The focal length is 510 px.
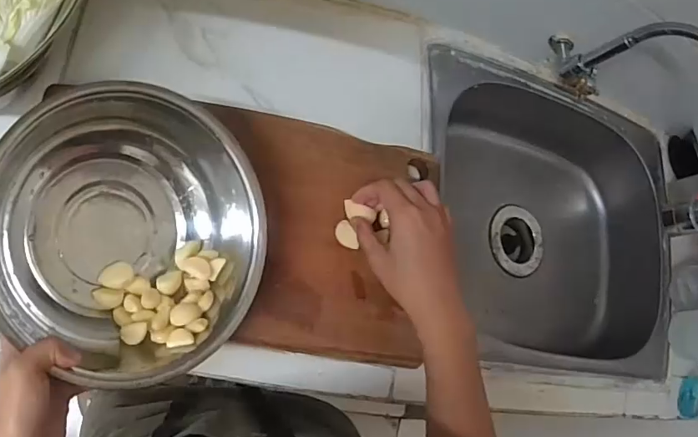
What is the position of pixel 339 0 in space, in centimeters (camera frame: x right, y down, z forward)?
(0.4, -27.2, 60.8)

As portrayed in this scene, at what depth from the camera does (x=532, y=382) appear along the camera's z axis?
572 mm

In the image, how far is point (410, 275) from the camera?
1.344 ft

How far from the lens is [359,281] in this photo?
494 millimetres

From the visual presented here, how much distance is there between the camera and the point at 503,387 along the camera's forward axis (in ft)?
1.825

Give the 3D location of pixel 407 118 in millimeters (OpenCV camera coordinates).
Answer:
(72, -115, 589)

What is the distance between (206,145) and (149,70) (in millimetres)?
181

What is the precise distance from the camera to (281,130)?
50.8 centimetres

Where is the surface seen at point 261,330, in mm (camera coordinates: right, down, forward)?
(-79, 103, 459)

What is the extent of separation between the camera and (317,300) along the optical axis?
476 mm

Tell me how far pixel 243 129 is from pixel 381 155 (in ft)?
0.488

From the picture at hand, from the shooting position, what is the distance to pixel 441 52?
635mm

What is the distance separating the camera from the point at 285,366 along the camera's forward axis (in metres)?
0.465

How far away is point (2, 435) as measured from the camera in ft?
0.809
